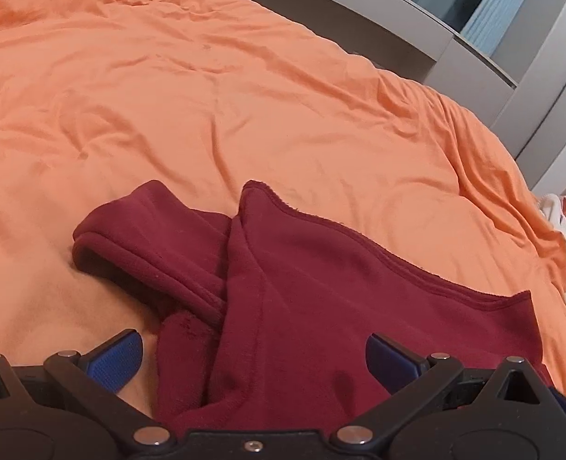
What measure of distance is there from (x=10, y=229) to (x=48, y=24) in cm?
57.0

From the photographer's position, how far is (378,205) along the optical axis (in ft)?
1.519

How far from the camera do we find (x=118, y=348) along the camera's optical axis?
113mm

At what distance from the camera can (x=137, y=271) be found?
171 millimetres

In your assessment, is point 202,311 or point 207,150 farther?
point 207,150

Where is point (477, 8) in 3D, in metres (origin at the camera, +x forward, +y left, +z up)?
(1.624, -1.275, 1.433)

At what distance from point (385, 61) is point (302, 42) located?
3.796 feet

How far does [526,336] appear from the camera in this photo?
0.330m

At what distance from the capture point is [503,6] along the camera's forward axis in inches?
61.00

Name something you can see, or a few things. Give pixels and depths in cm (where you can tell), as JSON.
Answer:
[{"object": "dark red garment", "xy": [296, 303]}, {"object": "orange bed cover", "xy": [110, 117], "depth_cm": 31.9}]

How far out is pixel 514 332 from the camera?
0.342 metres

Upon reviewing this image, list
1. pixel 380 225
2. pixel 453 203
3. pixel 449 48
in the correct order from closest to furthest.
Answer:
pixel 380 225
pixel 453 203
pixel 449 48

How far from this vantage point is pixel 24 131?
263 millimetres

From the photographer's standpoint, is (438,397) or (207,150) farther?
(207,150)

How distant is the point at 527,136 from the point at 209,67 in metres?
1.925

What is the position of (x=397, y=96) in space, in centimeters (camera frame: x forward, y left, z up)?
(79.2, -29.0, 33.4)

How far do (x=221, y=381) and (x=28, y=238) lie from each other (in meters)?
0.114

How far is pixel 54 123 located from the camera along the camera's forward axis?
29.0 centimetres
